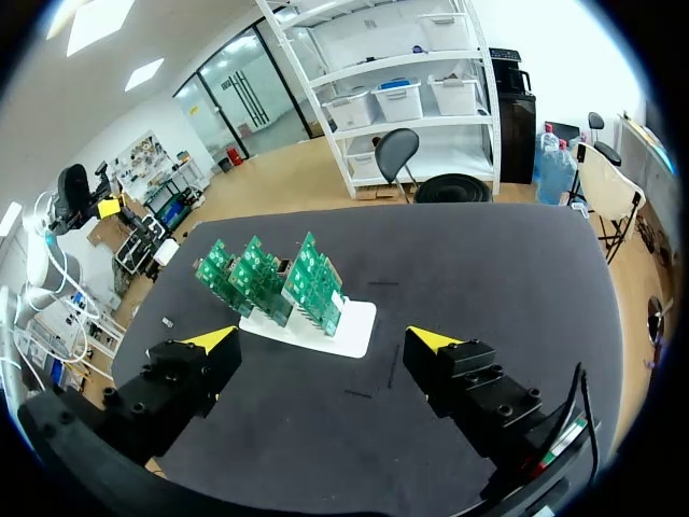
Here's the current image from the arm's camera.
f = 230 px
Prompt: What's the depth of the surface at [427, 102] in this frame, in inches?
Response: 48.6

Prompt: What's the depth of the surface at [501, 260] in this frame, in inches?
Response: 10.1

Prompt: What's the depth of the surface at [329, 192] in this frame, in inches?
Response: 77.9

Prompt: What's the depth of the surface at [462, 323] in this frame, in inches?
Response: 9.1

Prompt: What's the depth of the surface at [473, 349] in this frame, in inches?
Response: 2.6

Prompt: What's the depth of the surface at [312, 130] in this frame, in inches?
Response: 123.2

